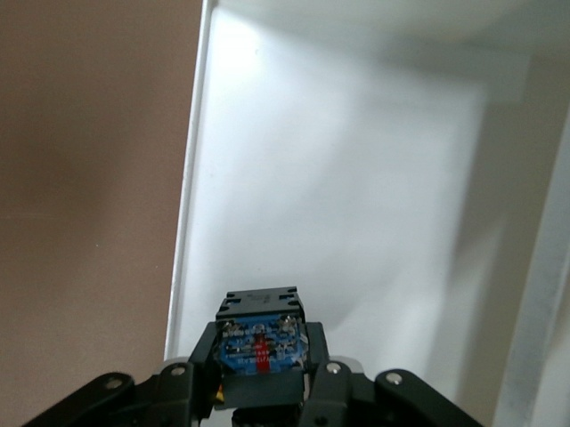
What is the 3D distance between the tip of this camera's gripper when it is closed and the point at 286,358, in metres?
0.033

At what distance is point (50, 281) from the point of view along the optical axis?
316mm

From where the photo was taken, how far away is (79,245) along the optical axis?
1.026ft

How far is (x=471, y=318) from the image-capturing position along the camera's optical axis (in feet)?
0.936

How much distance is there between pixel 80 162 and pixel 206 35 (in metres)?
0.158

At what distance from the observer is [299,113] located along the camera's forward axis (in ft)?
0.860

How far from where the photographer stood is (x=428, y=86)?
0.259m

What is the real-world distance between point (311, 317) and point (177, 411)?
19.8cm

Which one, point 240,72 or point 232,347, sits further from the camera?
point 240,72

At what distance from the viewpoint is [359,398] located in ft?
0.350

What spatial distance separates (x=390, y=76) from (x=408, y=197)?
0.093m

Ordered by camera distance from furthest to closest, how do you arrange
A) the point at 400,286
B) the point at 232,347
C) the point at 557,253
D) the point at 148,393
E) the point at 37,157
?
the point at 37,157
the point at 400,286
the point at 557,253
the point at 232,347
the point at 148,393

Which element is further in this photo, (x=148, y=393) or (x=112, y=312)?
(x=112, y=312)

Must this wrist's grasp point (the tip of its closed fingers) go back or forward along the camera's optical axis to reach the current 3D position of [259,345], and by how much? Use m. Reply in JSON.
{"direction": "back", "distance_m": 0.031}

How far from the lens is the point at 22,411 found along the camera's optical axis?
0.331 m

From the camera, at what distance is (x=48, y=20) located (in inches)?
11.15

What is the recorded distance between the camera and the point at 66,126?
11.67 inches

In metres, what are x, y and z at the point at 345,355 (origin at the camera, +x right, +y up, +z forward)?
(0.048, -0.117, 0.284)

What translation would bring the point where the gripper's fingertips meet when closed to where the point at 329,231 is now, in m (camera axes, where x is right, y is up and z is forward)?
(0.045, 0.046, 0.108)

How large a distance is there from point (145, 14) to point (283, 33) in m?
0.124

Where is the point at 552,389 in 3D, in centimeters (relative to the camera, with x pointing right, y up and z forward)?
(19.1, -12.6, 24.7)

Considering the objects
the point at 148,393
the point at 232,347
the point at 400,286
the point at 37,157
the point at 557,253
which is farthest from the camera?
the point at 37,157

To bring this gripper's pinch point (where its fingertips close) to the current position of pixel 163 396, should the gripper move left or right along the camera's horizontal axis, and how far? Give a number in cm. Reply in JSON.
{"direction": "left", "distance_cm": 2.5}

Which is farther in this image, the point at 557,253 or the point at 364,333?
the point at 364,333

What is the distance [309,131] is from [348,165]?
0.132 feet

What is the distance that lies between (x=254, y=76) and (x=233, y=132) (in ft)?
0.149

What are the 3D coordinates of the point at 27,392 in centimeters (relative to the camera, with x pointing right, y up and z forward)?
(-25.0, -17.1, 32.9)
